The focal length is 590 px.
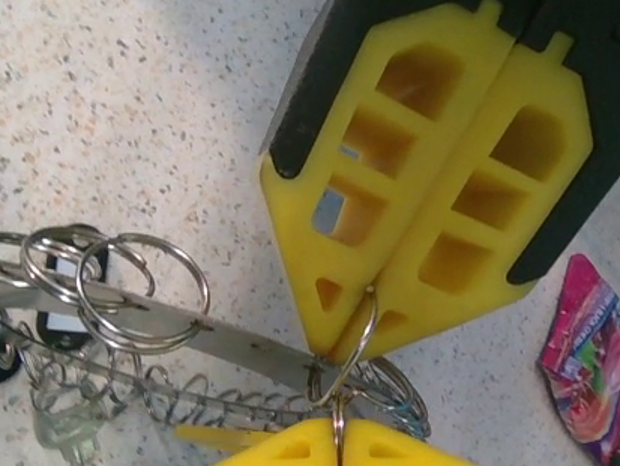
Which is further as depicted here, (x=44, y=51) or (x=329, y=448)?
(x=44, y=51)

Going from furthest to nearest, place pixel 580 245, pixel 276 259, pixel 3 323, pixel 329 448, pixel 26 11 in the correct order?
1. pixel 580 245
2. pixel 276 259
3. pixel 26 11
4. pixel 3 323
5. pixel 329 448

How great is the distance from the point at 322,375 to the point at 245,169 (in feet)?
0.630

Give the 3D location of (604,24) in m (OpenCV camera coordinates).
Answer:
(0.042, -0.029, 0.081)

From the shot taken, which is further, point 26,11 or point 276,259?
point 276,259

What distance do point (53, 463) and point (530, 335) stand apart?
31.6cm

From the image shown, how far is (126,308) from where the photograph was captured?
11.3 cm

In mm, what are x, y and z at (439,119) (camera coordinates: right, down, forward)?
(19, -17, 87)

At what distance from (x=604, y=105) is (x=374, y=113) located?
1.35 inches

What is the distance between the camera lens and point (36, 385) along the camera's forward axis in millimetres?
210

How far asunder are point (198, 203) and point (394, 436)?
20.1 cm

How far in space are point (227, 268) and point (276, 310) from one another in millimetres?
33

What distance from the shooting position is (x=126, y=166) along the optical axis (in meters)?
0.251

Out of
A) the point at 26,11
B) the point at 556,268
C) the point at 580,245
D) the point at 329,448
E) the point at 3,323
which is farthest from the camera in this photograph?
the point at 580,245

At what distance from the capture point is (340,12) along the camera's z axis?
0.265ft

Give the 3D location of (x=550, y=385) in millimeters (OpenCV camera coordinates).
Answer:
(169, 107, 405)

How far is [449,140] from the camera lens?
0.088 m

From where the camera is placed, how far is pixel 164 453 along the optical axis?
235 millimetres

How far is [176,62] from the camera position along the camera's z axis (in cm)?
27.6

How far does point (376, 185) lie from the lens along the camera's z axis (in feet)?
0.297

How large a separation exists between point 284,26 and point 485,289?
0.855ft

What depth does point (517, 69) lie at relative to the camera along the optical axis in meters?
0.084
